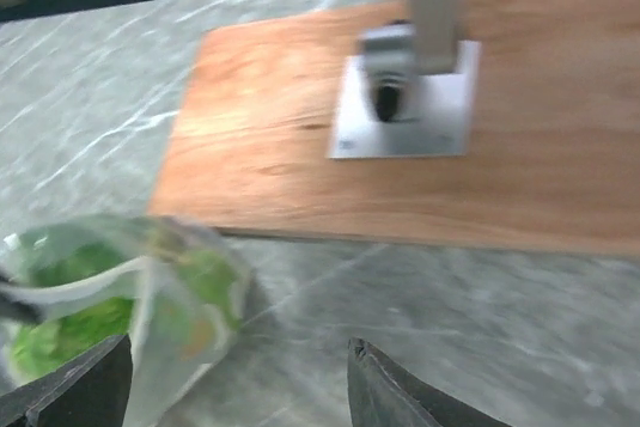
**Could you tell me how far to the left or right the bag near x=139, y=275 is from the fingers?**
left 4.9 centimeters

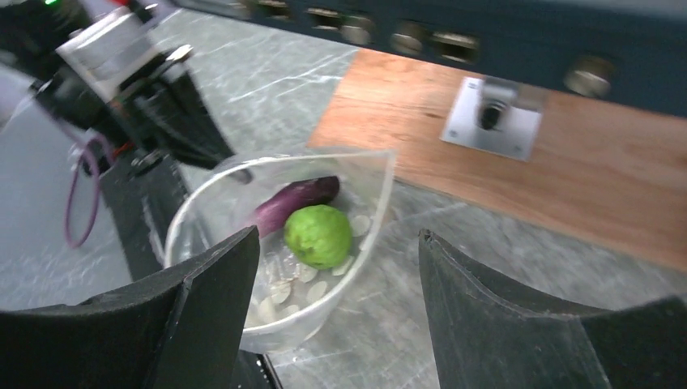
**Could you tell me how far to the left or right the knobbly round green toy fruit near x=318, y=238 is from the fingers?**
left 2.7 centimeters

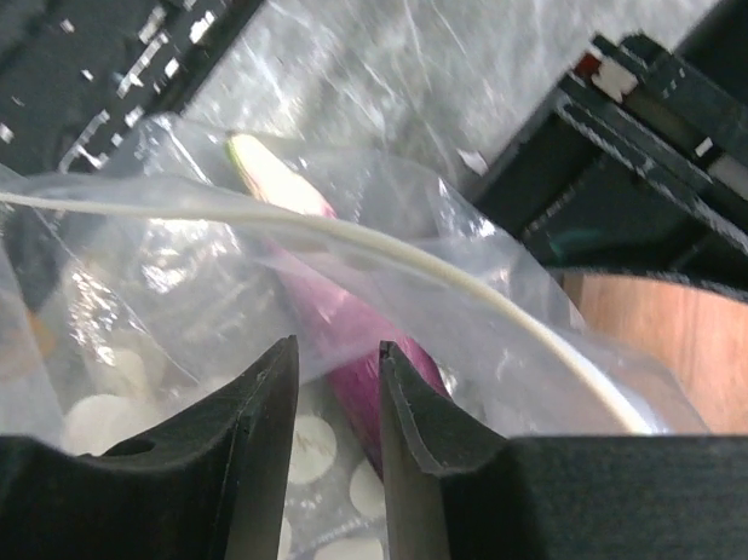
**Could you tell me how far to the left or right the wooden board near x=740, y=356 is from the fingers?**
right 24.3 centimeters

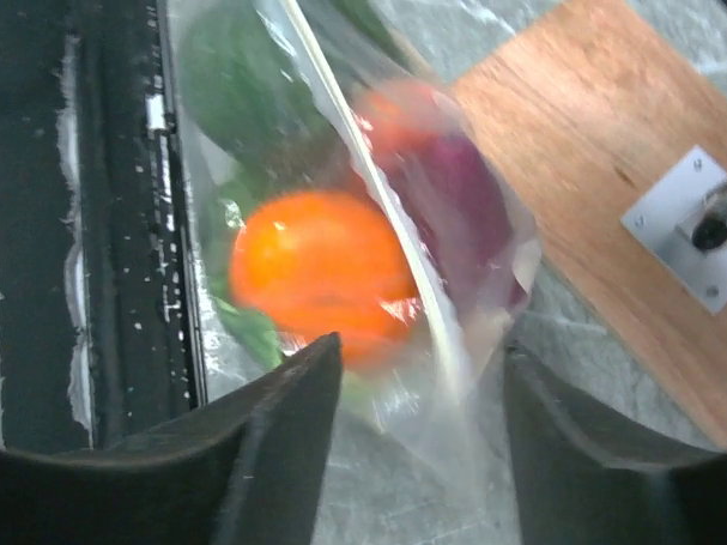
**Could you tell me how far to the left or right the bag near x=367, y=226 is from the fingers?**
left 2.1 centimeters

